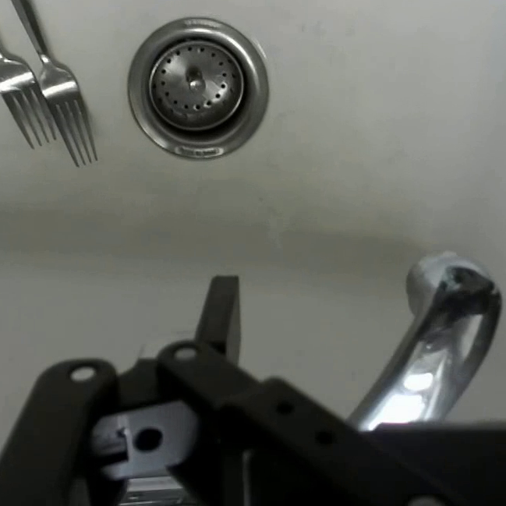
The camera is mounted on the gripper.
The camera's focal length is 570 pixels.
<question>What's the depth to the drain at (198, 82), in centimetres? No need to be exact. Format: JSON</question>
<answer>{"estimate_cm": 49}</answer>
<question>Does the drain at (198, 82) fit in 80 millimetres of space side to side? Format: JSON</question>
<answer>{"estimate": false}</answer>
